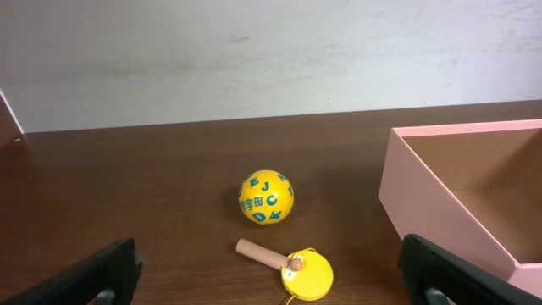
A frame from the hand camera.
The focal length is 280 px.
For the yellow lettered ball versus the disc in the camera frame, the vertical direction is up.
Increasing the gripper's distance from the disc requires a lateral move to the left.
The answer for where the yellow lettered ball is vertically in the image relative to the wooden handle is up.
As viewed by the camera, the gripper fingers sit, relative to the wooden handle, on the right.
